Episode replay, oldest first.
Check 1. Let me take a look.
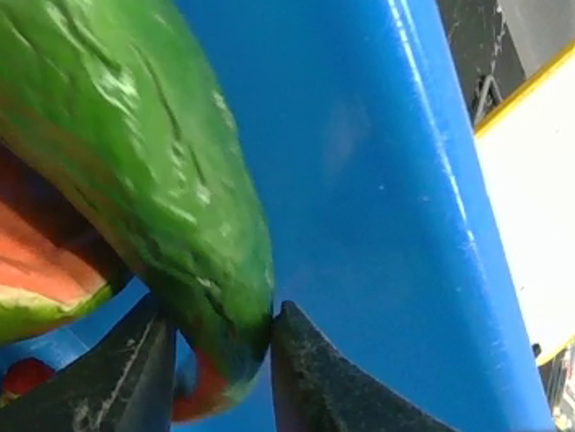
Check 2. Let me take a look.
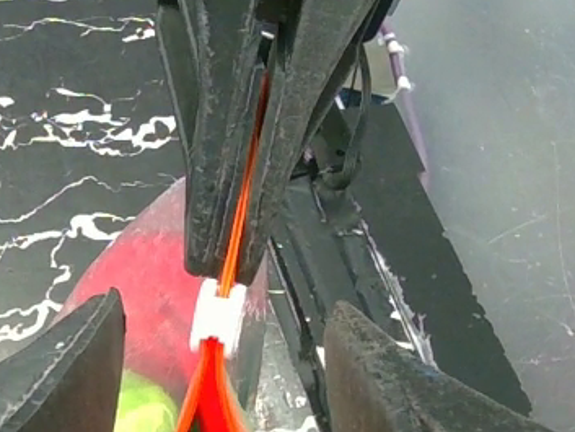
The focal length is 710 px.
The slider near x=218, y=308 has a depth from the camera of 15.0 cm.
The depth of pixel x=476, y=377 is 44.8 cm.
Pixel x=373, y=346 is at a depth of 11.5 cm.
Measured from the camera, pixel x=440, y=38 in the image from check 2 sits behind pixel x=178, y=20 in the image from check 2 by 41.4 cm.
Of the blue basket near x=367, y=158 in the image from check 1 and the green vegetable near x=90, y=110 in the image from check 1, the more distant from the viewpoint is the blue basket.
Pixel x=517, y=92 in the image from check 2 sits 58.3 cm from the camera.
